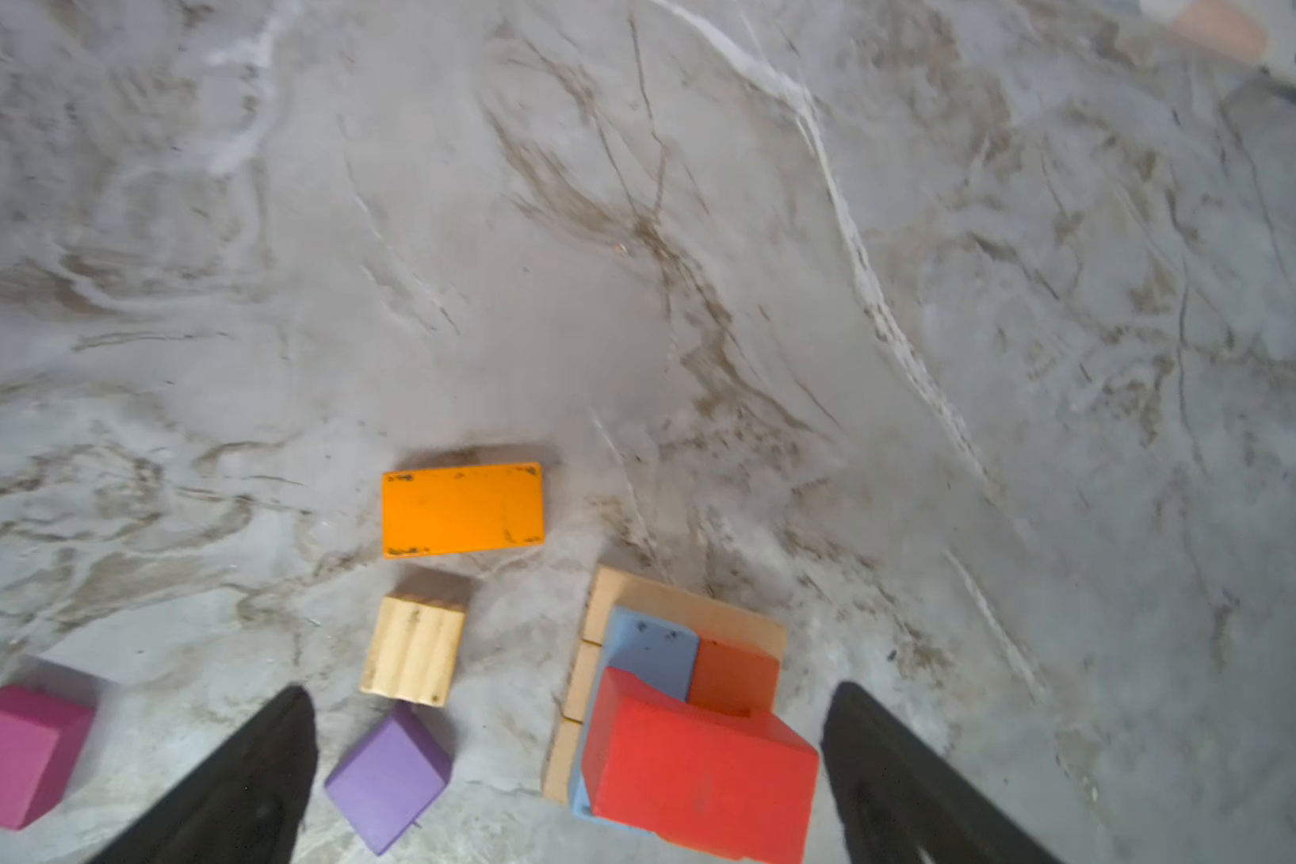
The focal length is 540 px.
Question: In the camera view, does sliding the red block at (x=691, y=774) toward the orange block at (x=449, y=509) mean moving it right or left?
Answer: left

Question: Which side edge of the image is the orange block at (x=449, y=509) not nearer to than the red block at (x=691, y=774), right or left?
Answer: right

Question: With y pointing up, when moving the mouse from the red block at (x=691, y=774) to the tan wood block at (x=712, y=618), is the vertical offset negative or positive?
Answer: positive

Question: Looking at a see-through print of this image from the printed side, is the magenta cube at (x=21, y=734) to the right or left of the tan wood block at (x=712, y=618)?
Answer: left

Question: If the magenta cube at (x=21, y=734) were nudged slightly to the left from the camera's view, would the magenta cube at (x=21, y=734) and the tan wood block at (x=712, y=618) end up closer together or further apart?
Answer: further apart

